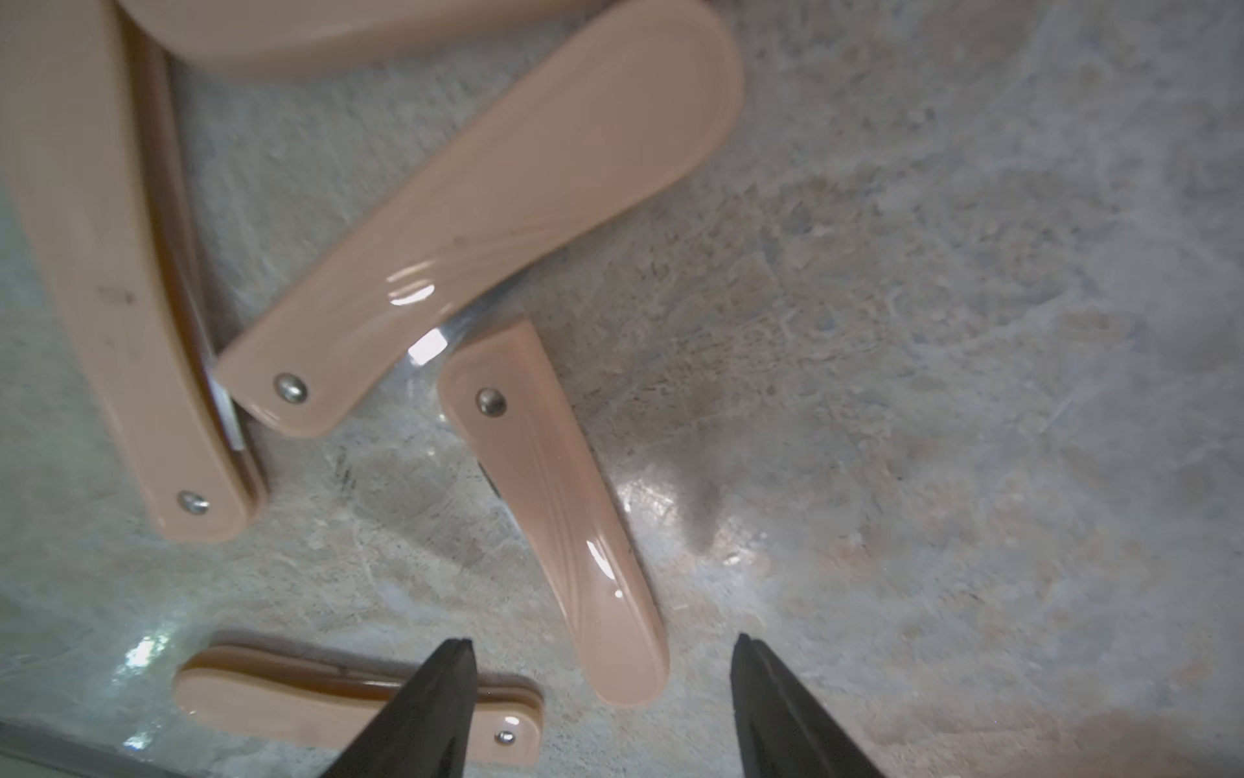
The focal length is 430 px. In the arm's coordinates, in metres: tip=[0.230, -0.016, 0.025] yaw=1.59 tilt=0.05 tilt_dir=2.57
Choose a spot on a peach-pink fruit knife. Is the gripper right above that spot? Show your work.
Peach-pink fruit knife: pixel (560, 511)
Where the gripper would land: (605, 617)
Gap right in the picture ≈ -0.009 m
Gap up in the picture ≈ 0.027 m
Picture right, in the arm's axes = (cos(yaw), sin(yaw)) = (cos(1.59), sin(1.59)) = (-0.019, 1.000)
Picture up, in the arm's axes = (-sin(yaw), cos(yaw)) = (-1.000, -0.019)
Move = gap right · picture right + gap up · picture up = -0.009 · (-0.019, 1.000) + 0.027 · (-1.000, -0.019) = (-0.027, -0.010) m
Target = tip + move = (0.230, -0.016) + (-0.027, -0.010) = (0.203, -0.026) m
Length of the move = √((-0.027)² + (-0.010)²) = 0.029 m
Lined up (within 0.02 m)? 0.029 ≥ 0.02, so no
